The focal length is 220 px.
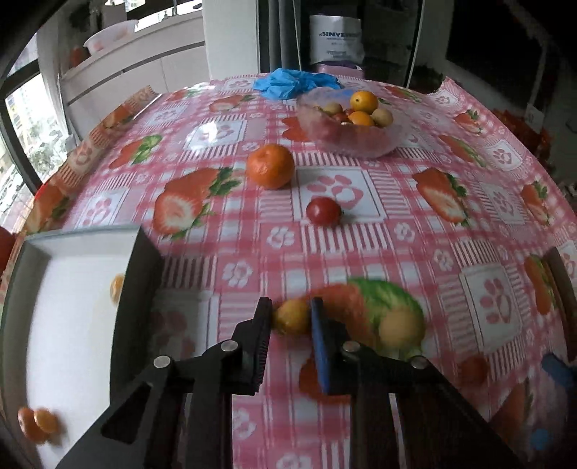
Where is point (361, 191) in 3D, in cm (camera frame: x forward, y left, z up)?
(19.0, -6.4, 5.0)

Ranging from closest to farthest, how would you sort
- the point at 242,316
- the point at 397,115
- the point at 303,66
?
the point at 242,316 < the point at 397,115 < the point at 303,66

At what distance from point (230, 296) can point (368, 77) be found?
5.830ft

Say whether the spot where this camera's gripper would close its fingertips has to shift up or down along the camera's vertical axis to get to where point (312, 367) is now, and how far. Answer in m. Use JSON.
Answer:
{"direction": "down", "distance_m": 0.033}

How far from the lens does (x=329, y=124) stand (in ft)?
0.58

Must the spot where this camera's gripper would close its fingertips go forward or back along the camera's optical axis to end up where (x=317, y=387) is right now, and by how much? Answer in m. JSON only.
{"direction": "back", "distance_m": 0.025}

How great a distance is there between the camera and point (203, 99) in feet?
1.13

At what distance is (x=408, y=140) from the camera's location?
25.2 cm

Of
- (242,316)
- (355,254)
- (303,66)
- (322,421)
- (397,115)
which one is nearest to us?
(322,421)

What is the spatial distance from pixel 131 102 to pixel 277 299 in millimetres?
525

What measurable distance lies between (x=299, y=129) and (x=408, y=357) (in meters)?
0.27

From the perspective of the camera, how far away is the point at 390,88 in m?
0.41

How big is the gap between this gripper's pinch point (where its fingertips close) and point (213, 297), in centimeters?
5.0

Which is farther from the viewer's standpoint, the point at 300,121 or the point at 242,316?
the point at 300,121

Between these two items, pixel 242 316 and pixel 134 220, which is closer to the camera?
pixel 242 316

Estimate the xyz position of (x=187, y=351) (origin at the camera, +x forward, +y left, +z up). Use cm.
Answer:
(11.4, 6.3, -6.3)

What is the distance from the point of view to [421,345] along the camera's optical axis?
0.379 feet

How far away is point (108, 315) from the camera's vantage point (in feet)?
0.39

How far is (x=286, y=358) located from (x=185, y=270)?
90 mm

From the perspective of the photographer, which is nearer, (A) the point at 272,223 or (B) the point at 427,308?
(B) the point at 427,308

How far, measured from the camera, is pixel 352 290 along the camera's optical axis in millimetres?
138

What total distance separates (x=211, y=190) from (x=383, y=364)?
0.19m

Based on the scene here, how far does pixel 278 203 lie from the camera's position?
0.18 m

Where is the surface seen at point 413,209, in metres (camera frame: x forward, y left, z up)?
(0.180, -0.112, 0.034)

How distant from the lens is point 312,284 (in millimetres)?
141

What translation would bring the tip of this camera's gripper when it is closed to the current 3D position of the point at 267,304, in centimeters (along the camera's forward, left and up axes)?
(-1.7, 1.2, 0.5)

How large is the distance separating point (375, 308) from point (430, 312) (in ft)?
0.14
